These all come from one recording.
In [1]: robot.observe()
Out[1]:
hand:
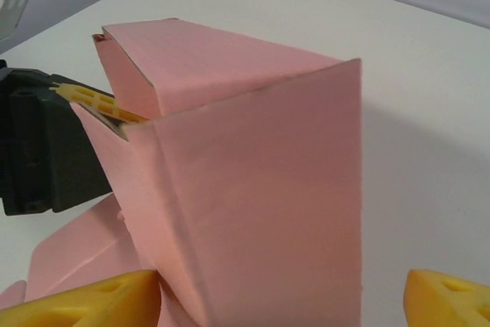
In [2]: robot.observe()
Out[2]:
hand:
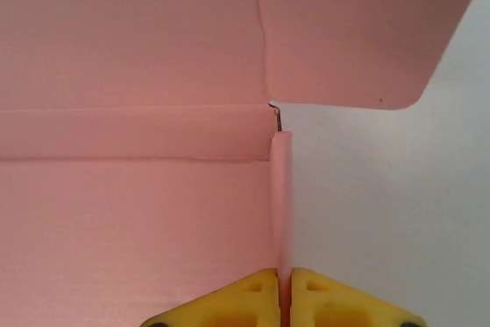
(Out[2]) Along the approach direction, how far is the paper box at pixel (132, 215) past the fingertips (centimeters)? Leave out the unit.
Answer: 4.0
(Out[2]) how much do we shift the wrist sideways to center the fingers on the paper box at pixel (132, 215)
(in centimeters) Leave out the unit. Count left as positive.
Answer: +5.9
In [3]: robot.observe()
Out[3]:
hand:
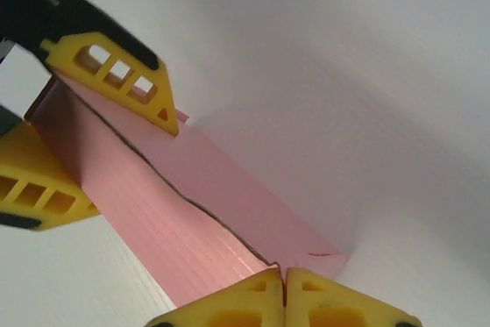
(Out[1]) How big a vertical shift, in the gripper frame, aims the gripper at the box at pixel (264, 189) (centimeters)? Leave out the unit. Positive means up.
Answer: +3.5
